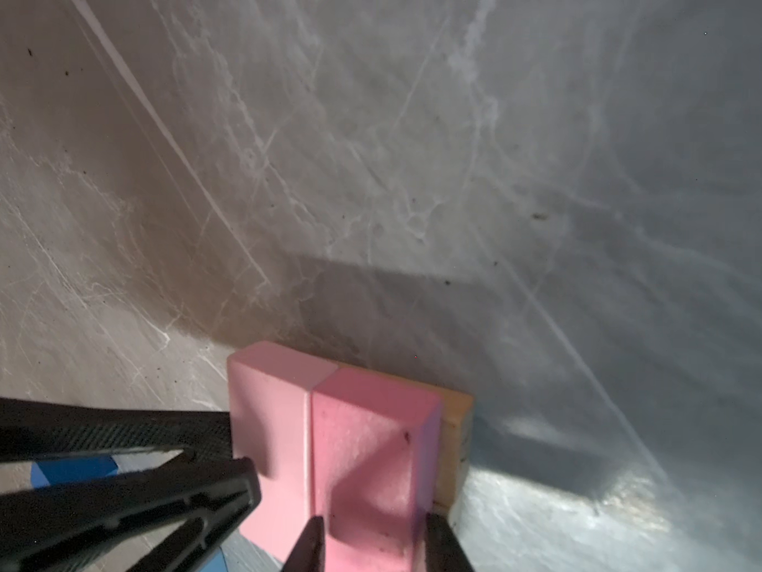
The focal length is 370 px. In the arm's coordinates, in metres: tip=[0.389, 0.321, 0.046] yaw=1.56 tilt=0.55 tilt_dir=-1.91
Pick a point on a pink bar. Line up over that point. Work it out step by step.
Pink bar: pixel (375, 417)
Going straight down, the gripper lands at: (372, 536)
Error right in the picture ≈ 0.002 m
Error up in the picture ≈ 0.032 m
Picture right, in the arm's axes = (cos(yaw), sin(yaw)) = (cos(1.56), sin(1.56)) = (0.011, 1.000)
Picture up, in the arm's axes = (-sin(yaw), cos(yaw)) = (-1.000, 0.011)
Move = error right × picture right + error up × picture up = 0.002 × (0.011, 1.000) + 0.032 × (-1.000, 0.011) = (-0.032, 0.002) m
New position = tip + move = (0.389, 0.321) + (-0.032, 0.002) = (0.357, 0.323) m
Distance to move = √((-0.032)² + 0.002²) = 0.032 m
Lined up to begin with (within 0.02 m)? 0.032 ≥ 0.02, so no
